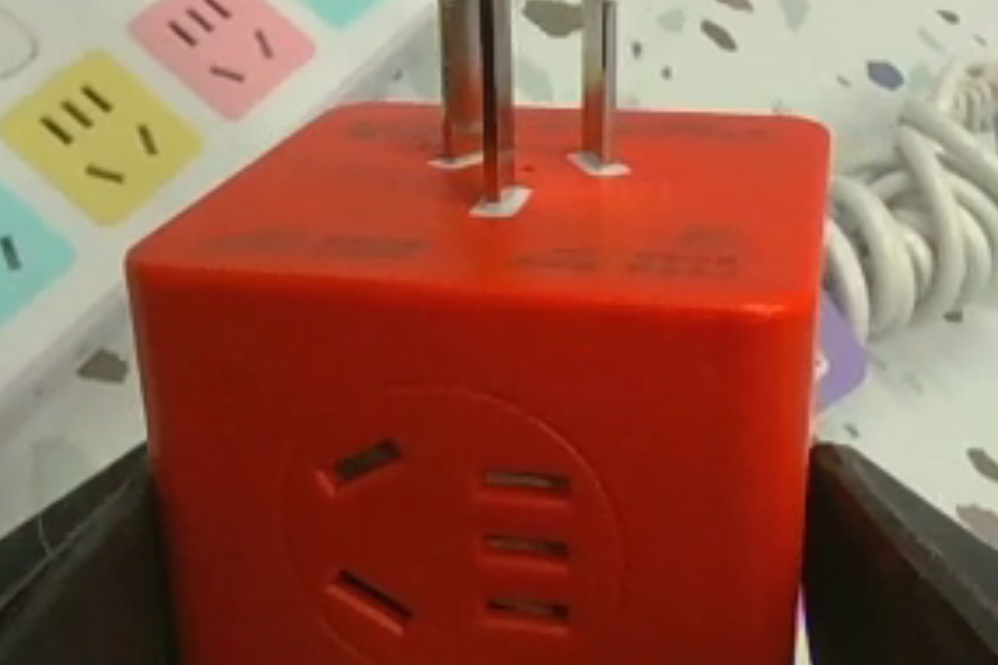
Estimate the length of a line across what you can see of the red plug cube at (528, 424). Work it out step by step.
Real span ≈ 5.6 cm
Edge pixels: (150, 397), (806, 444)
Span in pixels = √((806 - 150)² + (444 - 397)²) = 658 px
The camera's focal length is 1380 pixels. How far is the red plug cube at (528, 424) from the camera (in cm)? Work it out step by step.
Distance = focal length × real span / span in pixels = 1380 × 5.6 / 658 = 11.7 cm
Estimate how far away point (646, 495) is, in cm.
11.3
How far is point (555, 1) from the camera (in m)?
0.42
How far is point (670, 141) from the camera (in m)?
0.14
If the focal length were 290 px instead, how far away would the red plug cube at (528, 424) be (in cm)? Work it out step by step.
Distance = focal length × real span / span in pixels = 290 × 5.6 / 658 = 2.5 cm
